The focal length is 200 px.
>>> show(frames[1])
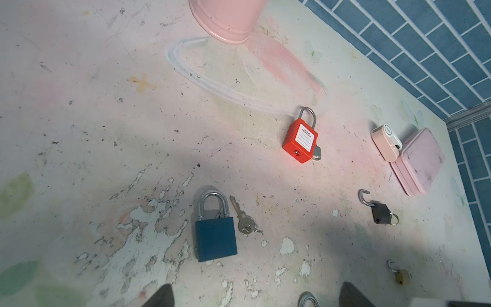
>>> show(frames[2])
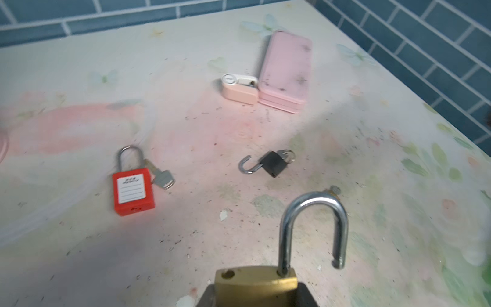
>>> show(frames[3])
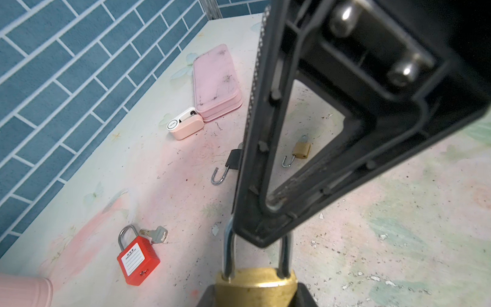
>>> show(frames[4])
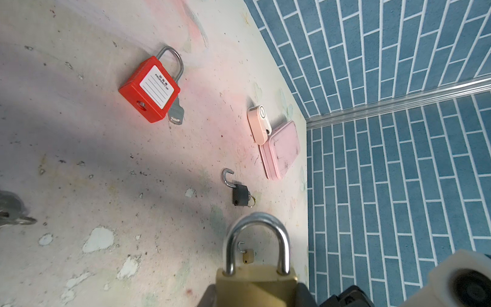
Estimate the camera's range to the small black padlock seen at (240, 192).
324mm
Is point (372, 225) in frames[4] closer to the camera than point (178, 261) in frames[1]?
no
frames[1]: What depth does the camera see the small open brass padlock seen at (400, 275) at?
295mm
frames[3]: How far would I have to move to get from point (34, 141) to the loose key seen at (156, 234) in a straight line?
362mm
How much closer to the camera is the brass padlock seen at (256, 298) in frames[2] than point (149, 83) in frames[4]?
126mm
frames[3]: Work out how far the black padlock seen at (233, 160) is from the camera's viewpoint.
315mm
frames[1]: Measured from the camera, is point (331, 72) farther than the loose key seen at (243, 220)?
yes
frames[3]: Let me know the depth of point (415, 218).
197mm
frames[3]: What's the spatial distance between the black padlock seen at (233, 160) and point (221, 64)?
231mm
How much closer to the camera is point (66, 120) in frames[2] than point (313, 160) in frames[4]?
506mm
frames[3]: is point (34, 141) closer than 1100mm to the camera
yes
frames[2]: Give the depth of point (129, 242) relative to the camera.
232mm
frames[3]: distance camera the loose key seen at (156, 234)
298mm
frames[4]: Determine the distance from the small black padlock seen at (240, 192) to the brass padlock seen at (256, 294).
245mm
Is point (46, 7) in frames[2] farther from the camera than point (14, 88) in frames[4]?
yes
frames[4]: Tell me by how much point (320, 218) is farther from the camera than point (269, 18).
193mm
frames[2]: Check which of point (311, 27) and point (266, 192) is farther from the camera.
point (311, 27)
